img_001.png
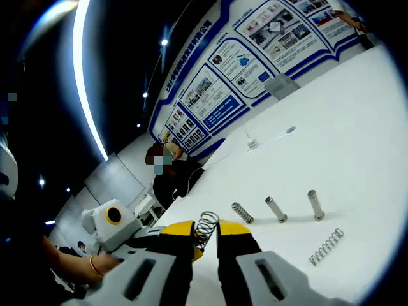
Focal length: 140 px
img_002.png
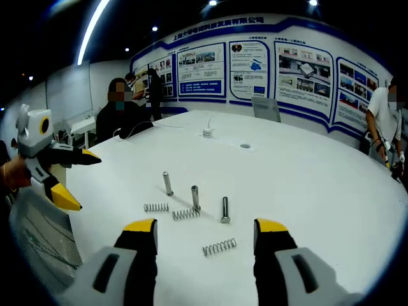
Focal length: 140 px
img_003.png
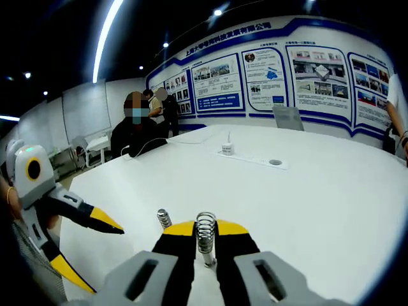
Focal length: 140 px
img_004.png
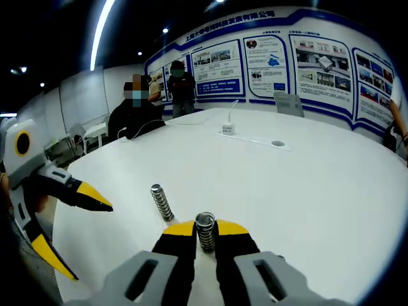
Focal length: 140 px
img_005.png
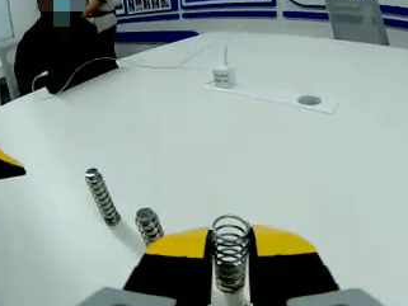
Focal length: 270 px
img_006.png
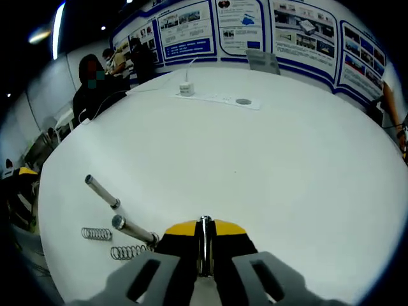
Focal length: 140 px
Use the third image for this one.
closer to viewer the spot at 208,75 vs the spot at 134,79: The spot at 208,75
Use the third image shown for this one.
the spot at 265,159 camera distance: 1.3 ft
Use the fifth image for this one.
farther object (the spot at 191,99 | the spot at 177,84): The spot at 177,84
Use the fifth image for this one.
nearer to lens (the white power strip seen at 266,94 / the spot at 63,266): The spot at 63,266
